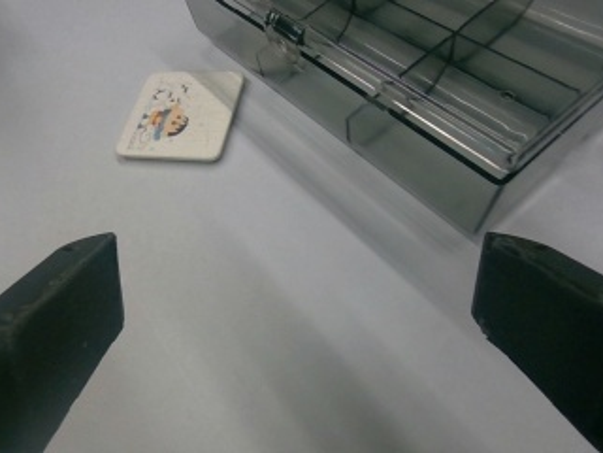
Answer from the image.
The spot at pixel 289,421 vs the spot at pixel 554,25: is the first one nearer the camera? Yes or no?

yes

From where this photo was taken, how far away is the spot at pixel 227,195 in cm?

about 18.4 cm

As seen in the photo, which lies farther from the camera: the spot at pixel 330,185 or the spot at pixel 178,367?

the spot at pixel 330,185

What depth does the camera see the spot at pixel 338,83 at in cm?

about 14.9 cm

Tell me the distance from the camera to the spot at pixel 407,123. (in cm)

about 13.2 cm

